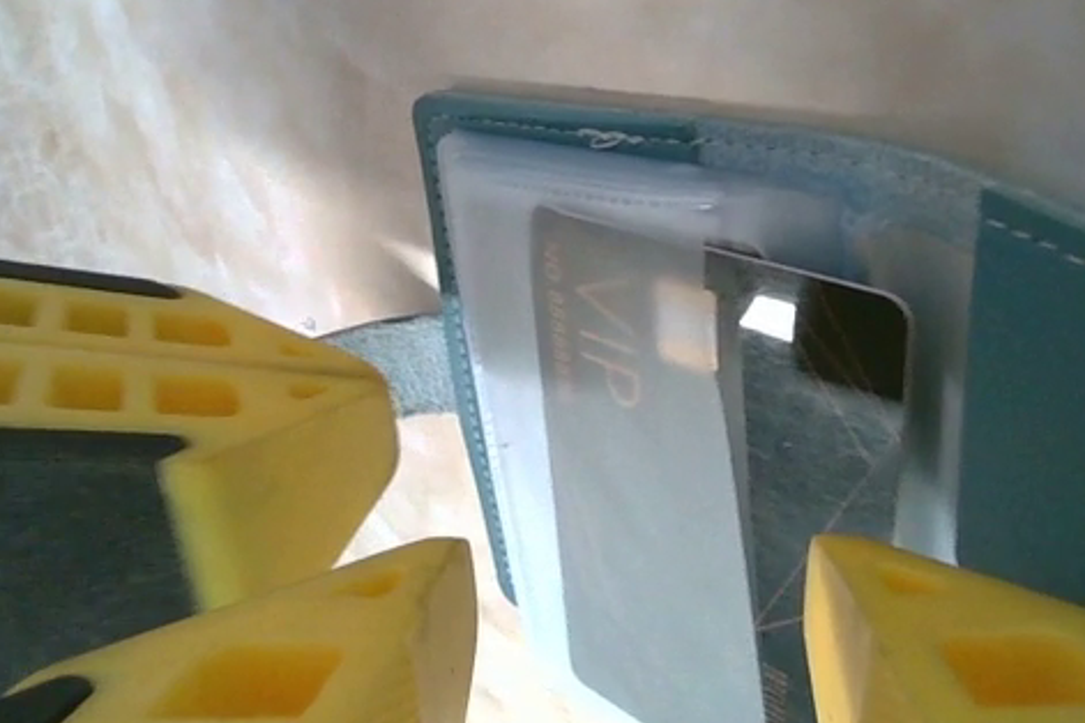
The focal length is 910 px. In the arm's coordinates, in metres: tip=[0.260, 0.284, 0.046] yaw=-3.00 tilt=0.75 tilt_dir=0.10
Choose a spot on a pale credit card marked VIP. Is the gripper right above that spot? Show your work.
Pale credit card marked VIP: at (636, 530)
Going straight down, the gripper lands at: (775, 470)
Gap right in the picture ~ -0.022 m
Gap up in the picture ~ -0.023 m
Picture right, in the arm's axes = (cos(yaw), sin(yaw)) = (cos(-3.00), sin(-3.00)) = (-0.990, -0.141)
Picture up, in the arm's axes = (-sin(yaw), cos(yaw)) = (0.141, -0.990)
Move = gap right * picture right + gap up * picture up = -0.022 * (-0.990, -0.141) + (-0.023) * (0.141, -0.990) = (0.019, 0.026) m
Target = tip + move = (0.260, 0.284) + (0.019, 0.026) = (0.279, 0.310) m
Length of the move = sqrt(0.019**2 + 0.026**2) = 0.032 m
Lined up (within 0.02 m)? 0.032 >= 0.02, so no
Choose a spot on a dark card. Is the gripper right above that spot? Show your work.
Dark card: at (844, 369)
Going straight down, the gripper lands at: (775, 470)
Gap right in the picture ~ 0.007 m
Gap up in the picture ~ 0.016 m
Picture right, in the arm's axes = (cos(yaw), sin(yaw)) = (cos(-3.00), sin(-3.00)) = (-0.990, -0.141)
Picture up, in the arm's axes = (-sin(yaw), cos(yaw)) = (0.141, -0.990)
Move = gap right * picture right + gap up * picture up = 0.007 * (-0.990, -0.141) + 0.016 * (0.141, -0.990) = (-0.005, -0.017) m
Target = tip + move = (0.260, 0.284) + (-0.005, -0.017) = (0.255, 0.267) m
Length of the move = sqrt((-0.005)**2 + (-0.017)**2) = 0.018 m
Lined up (within 0.02 m)? 0.018 < 0.02, so yes
